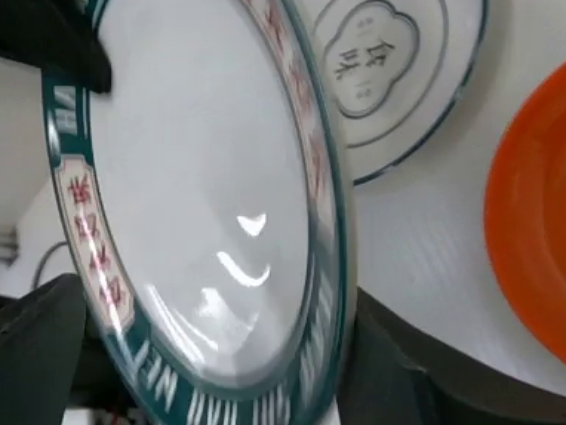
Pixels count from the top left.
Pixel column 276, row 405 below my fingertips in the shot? Yes.
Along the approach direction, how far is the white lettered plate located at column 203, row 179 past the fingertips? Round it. Approx. 4 centimetres.
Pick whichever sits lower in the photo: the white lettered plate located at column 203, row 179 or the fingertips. The fingertips.
